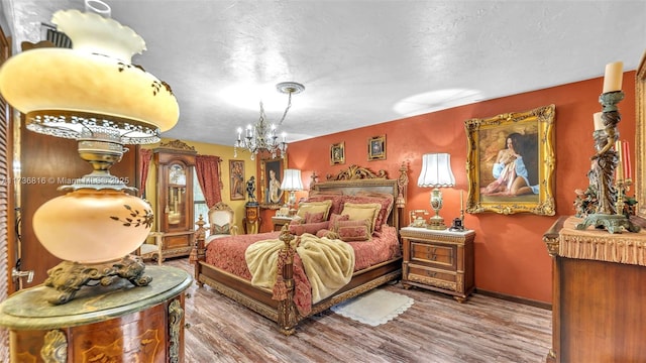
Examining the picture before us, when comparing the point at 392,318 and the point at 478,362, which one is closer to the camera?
the point at 478,362

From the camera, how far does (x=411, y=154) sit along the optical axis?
4.12 meters

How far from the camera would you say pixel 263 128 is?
3037mm

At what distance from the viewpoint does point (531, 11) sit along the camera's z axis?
1.74 meters

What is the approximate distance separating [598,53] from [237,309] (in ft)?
13.8

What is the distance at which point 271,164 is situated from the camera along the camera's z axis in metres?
6.57

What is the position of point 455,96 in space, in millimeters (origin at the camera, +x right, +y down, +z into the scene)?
(1601, -1029, 3240)

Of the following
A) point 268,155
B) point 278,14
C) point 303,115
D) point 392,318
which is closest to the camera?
point 278,14

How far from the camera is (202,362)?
2.10 metres

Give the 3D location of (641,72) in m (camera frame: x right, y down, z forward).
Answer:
(2.45, -0.84, 2.06)

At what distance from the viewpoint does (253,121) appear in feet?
14.0

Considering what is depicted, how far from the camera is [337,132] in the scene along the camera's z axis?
16.9ft

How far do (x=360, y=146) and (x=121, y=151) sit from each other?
4.13 m

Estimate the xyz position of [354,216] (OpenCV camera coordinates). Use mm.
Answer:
(471, 516, 3979)

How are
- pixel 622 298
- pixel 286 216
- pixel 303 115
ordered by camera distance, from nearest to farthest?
1. pixel 622 298
2. pixel 303 115
3. pixel 286 216

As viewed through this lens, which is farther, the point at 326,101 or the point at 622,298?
the point at 326,101

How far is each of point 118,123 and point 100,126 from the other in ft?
0.26

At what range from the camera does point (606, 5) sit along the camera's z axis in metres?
1.67

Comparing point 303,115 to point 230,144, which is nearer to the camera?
point 303,115

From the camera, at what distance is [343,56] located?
7.47 feet

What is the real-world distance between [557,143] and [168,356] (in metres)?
3.83

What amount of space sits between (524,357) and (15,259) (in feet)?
11.1

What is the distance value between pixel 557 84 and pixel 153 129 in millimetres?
3780
